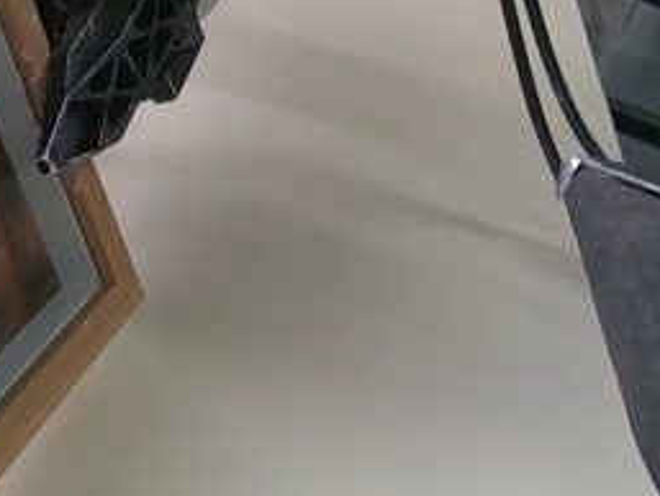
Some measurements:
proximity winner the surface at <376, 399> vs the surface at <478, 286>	the surface at <376, 399>
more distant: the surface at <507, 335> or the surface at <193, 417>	the surface at <507, 335>
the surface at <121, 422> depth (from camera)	10.5 in
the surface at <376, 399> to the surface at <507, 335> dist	2.4 in
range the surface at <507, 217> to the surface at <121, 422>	7.2 in
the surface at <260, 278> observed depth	12.8 in
